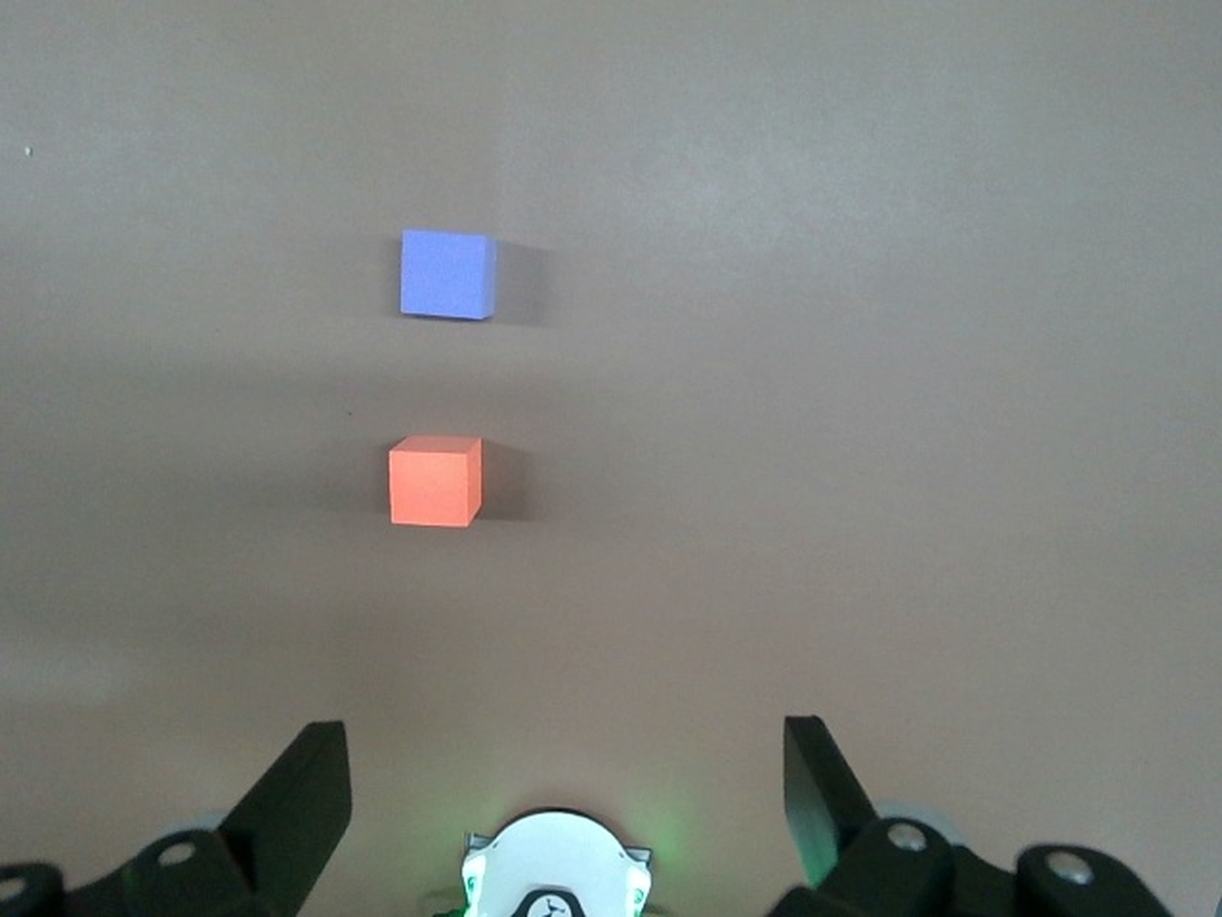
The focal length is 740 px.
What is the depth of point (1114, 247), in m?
0.587
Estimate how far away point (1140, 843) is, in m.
0.735
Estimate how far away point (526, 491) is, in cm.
64.7
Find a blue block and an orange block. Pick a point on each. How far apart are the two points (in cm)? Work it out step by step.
Blue block: at (447, 266), depth ≈ 53.6 cm
Orange block: at (434, 469), depth ≈ 57.7 cm
Offset across the image ≈ 14.9 cm
Depth offset = 57.7 - 53.6 = 4.1 cm
Distance = √(offset across the image² + depth offset²) = √(14.9² + 4.1²) = 15.5 cm
